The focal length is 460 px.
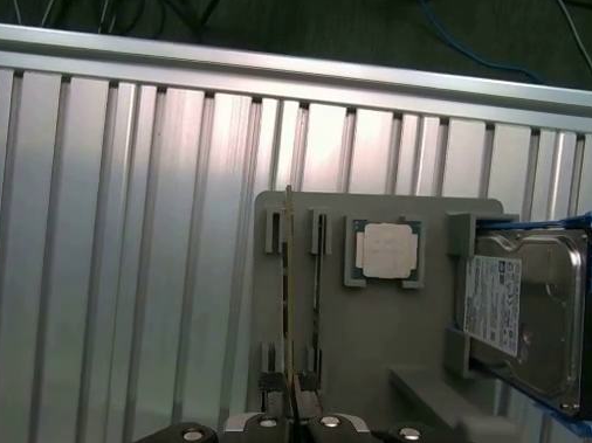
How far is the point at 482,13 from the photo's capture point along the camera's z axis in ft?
4.061

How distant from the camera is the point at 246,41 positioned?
118.4 cm

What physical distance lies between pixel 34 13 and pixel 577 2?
1.417m

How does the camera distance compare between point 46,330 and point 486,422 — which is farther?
point 46,330

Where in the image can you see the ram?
(288,298)

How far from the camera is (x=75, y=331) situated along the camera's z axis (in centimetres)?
36.8

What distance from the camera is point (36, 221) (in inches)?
14.50

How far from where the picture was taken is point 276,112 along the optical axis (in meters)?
0.389

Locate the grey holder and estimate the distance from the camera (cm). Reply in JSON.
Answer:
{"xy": [384, 348], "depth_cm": 38.0}

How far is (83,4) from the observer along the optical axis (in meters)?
1.189

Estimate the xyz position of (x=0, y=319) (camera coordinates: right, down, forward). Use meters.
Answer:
(-0.247, 0.082, 0.363)

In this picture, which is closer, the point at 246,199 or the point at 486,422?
the point at 486,422

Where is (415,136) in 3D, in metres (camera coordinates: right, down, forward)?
(0.100, -0.071, 0.398)

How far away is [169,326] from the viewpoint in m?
0.374

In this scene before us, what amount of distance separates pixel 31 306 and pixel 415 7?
1.181 metres

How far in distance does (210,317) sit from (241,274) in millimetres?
45

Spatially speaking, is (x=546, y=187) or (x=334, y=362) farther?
(x=546, y=187)

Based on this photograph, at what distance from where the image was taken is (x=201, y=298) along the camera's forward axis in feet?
1.239

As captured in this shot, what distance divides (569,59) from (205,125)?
4.004 feet

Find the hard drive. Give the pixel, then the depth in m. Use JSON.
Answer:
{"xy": [517, 307], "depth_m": 0.295}
